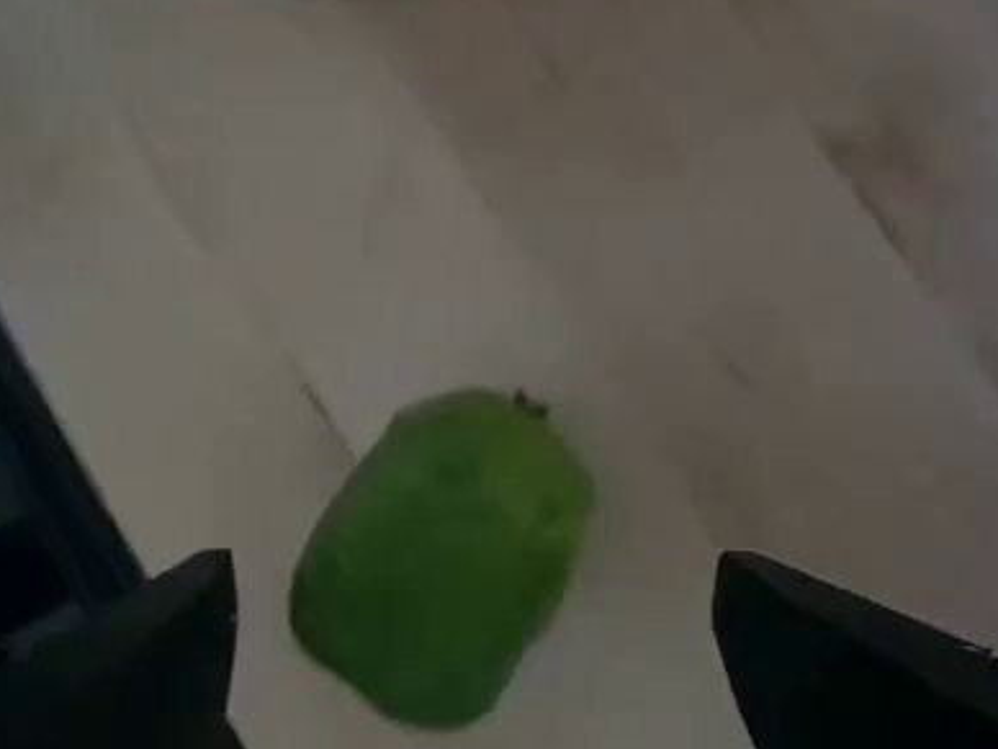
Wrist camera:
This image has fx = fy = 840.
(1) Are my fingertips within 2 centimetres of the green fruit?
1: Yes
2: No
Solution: 1
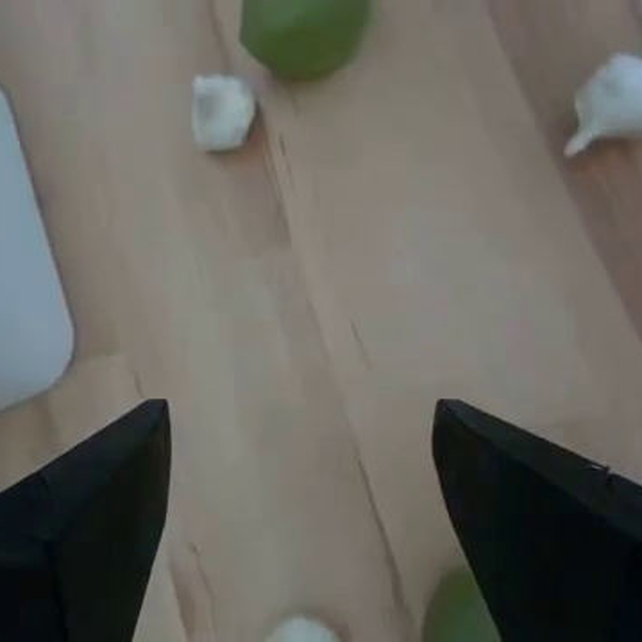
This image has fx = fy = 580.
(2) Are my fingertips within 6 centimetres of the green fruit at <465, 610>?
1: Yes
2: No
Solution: 2
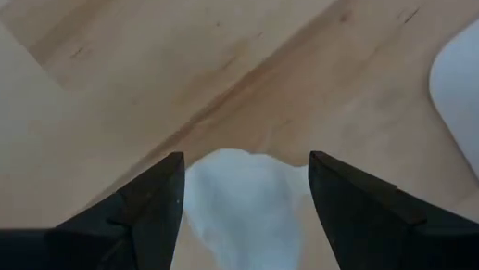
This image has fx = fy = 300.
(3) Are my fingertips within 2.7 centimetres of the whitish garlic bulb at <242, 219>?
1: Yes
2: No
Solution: 2
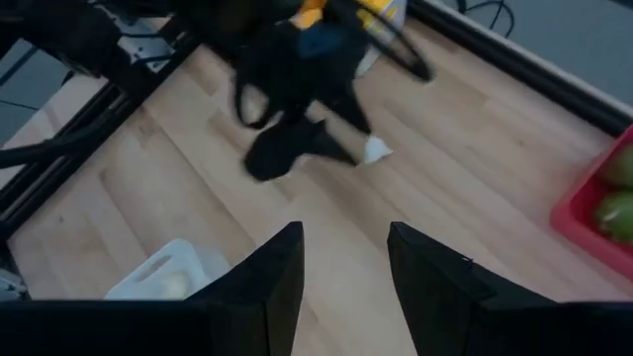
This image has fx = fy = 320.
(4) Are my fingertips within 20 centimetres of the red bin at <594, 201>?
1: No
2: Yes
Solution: 1
